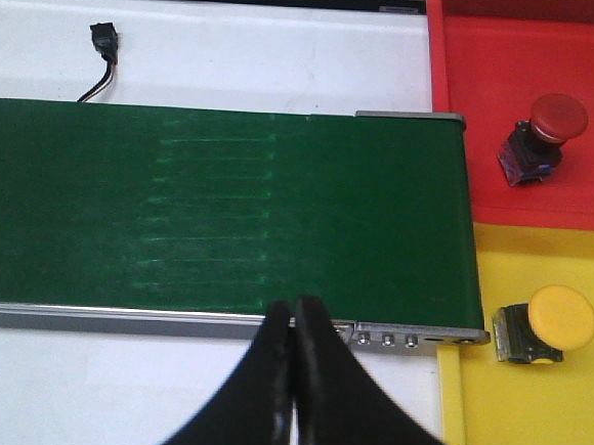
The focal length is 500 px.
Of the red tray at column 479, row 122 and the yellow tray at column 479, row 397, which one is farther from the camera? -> the red tray
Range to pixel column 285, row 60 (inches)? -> 18.5 in
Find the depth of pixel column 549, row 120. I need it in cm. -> 35.3 cm
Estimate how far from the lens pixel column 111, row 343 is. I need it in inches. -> 14.4 in
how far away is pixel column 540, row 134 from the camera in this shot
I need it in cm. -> 35.9 cm
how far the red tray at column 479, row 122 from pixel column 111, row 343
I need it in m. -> 0.350 m
